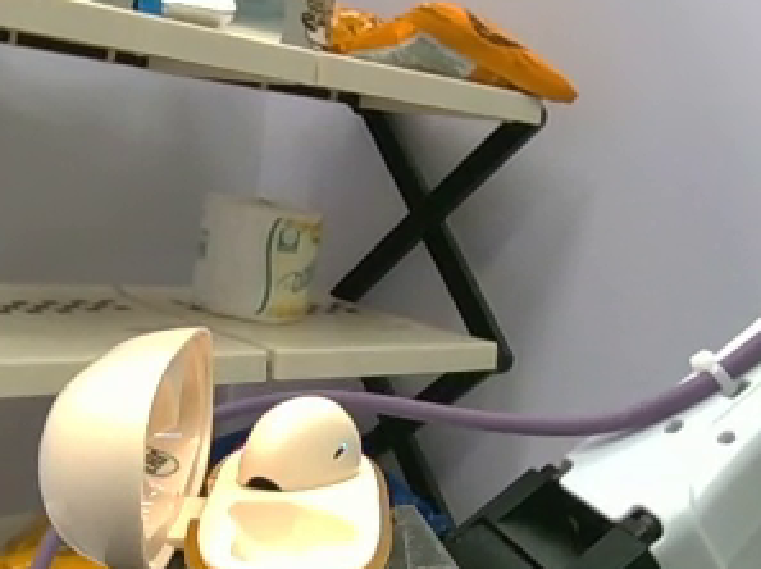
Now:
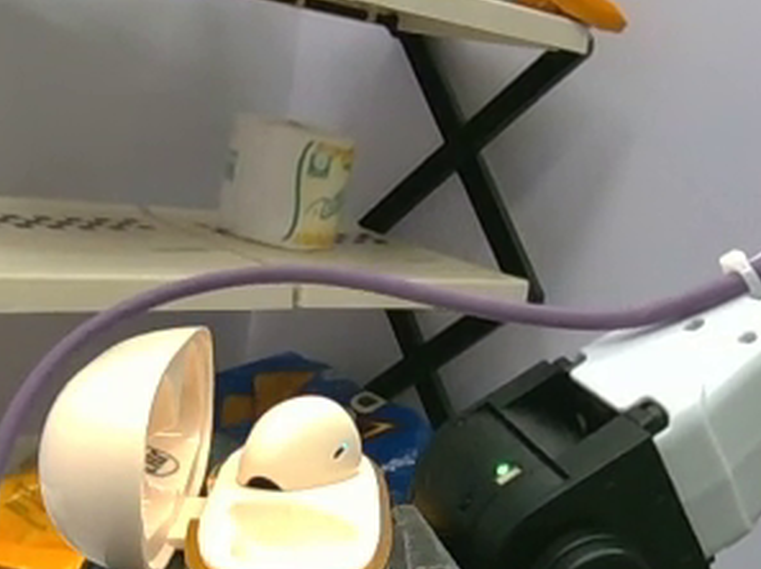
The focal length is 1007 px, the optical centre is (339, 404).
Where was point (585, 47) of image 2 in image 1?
[539, 118]
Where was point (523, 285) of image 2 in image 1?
[492, 348]
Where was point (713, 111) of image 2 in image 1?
[665, 174]
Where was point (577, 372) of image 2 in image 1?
moved
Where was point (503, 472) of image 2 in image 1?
moved
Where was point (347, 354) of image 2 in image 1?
hidden
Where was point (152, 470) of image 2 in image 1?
moved
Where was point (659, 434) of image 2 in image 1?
moved
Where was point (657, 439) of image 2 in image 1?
moved
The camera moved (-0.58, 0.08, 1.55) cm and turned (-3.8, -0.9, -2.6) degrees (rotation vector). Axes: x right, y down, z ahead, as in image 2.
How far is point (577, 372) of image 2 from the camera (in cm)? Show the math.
Same point in image 1: it moved, so can't triangulate
Depth ≈ 31.2 cm
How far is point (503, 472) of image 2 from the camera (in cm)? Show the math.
Same point in image 1: it moved, so can't triangulate
Depth ≈ 28.7 cm
